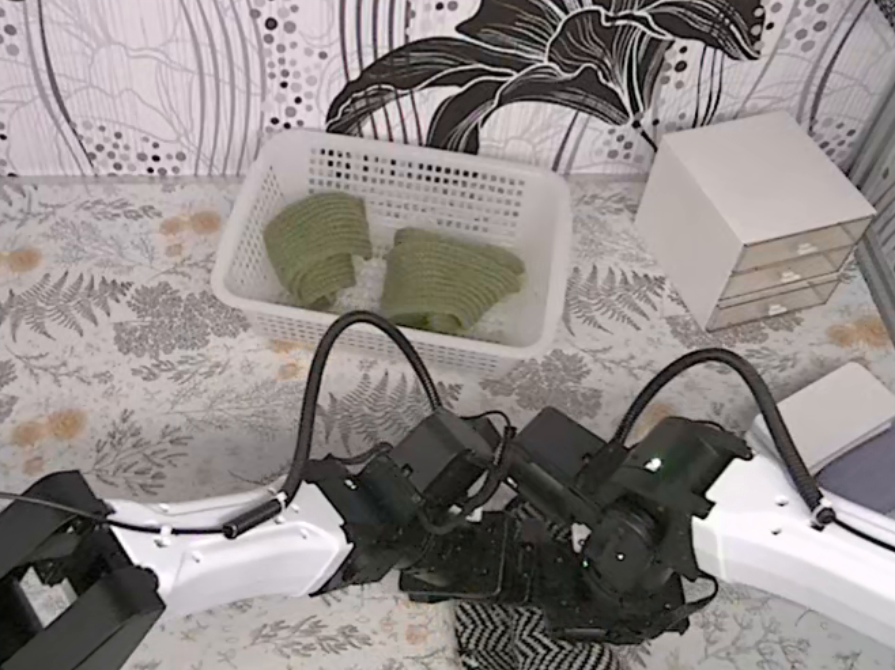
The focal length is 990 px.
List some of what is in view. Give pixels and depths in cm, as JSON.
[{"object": "white plastic laundry basket", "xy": [469, 252], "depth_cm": 105.3}, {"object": "white mini drawer cabinet", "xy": [750, 219], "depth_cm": 99.9}]
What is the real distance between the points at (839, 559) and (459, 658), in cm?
41.8
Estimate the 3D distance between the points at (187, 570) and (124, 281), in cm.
65.8
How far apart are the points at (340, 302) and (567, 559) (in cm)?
44.0
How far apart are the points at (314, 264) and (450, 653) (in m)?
0.411
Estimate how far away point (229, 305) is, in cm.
99.1
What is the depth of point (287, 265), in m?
1.068
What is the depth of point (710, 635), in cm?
87.5
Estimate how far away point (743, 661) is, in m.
0.861
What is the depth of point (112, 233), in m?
1.188
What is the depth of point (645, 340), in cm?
107.9
